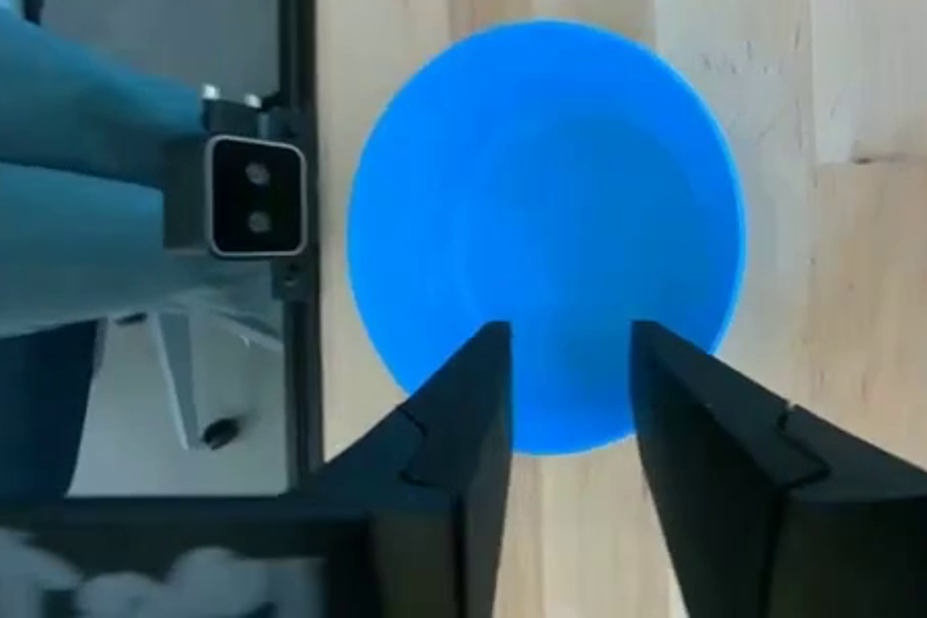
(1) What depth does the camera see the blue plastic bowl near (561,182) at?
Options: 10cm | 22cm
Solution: 22cm
